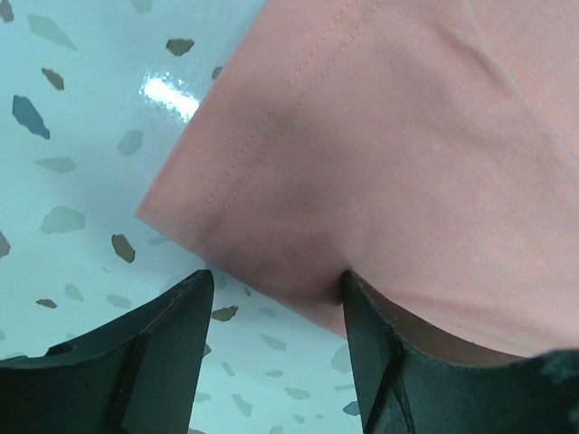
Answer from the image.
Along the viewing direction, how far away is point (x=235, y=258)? Roughly 5.8 inches
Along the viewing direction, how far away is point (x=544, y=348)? Roughly 6.5 inches
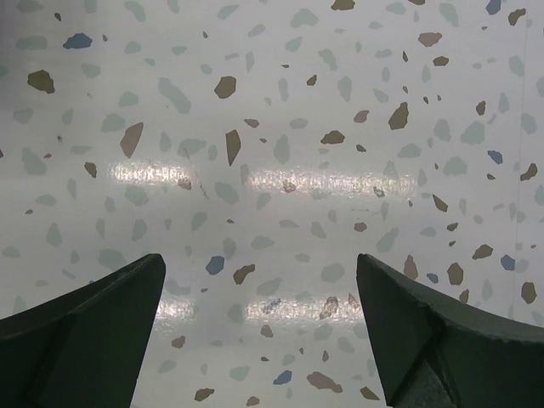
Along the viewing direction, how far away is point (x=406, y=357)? Roughly 3.7 inches
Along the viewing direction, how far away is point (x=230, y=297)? Roughly 10.0 inches
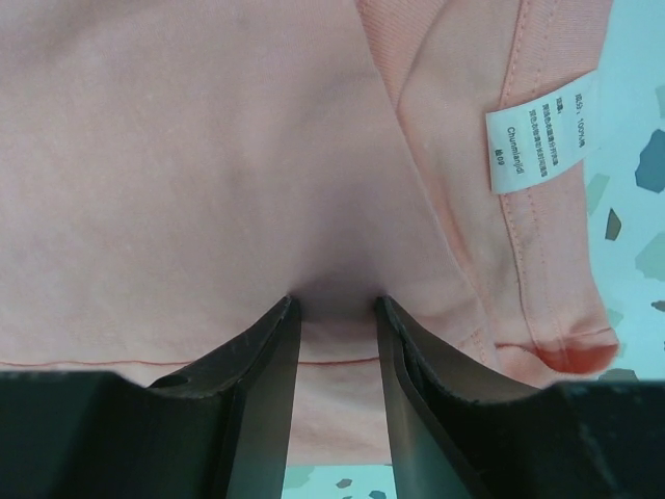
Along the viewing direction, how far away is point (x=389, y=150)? Roughly 4.6 inches
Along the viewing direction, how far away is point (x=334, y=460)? Roughly 7.4 inches
